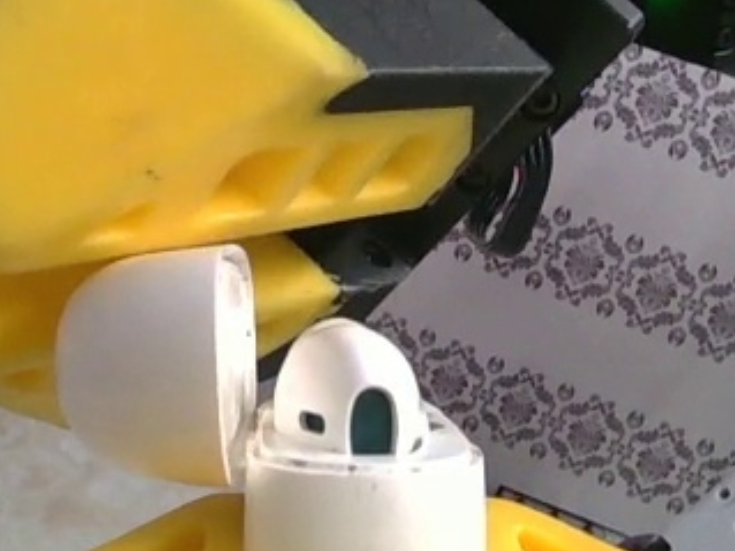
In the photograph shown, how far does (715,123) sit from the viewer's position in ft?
2.182

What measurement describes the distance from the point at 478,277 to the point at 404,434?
0.652 metres

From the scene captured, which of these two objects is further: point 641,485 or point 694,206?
point 641,485

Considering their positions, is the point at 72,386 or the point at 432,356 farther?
the point at 432,356

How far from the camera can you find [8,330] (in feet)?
0.308

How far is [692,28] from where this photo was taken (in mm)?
215

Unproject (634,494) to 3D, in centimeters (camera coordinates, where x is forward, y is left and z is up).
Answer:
(75.2, -21.8, -17.8)

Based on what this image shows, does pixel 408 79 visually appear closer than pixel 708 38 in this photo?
Yes

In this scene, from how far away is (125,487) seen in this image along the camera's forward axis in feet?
1.917

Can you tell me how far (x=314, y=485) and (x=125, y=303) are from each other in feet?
0.071

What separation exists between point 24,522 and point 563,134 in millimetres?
452

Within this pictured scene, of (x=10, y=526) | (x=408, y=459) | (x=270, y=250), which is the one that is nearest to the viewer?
(x=408, y=459)

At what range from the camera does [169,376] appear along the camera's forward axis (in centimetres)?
7.2

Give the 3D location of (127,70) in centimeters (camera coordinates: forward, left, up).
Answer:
(7.8, 2.1, 1.8)

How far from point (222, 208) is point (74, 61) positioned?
0.020 metres

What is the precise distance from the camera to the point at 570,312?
0.718m

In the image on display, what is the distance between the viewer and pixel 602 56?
0.128 m

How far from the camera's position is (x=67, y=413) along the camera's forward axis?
0.077m

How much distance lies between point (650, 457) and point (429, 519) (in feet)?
2.365

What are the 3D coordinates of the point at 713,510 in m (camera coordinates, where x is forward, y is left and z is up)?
(0.413, -0.154, -0.105)

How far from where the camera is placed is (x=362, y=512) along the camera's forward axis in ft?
0.223

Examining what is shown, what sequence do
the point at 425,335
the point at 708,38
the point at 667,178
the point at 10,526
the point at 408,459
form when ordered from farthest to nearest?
the point at 425,335, the point at 667,178, the point at 10,526, the point at 708,38, the point at 408,459

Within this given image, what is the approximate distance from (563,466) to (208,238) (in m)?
0.703
